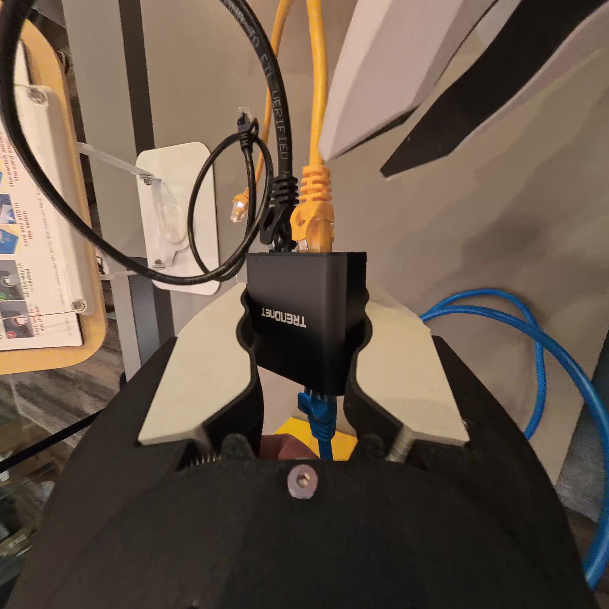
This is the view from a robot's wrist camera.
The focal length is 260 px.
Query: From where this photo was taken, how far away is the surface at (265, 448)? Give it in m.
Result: 0.098
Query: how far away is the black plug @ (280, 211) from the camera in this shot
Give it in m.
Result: 0.102
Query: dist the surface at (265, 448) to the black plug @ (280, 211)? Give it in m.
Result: 0.093
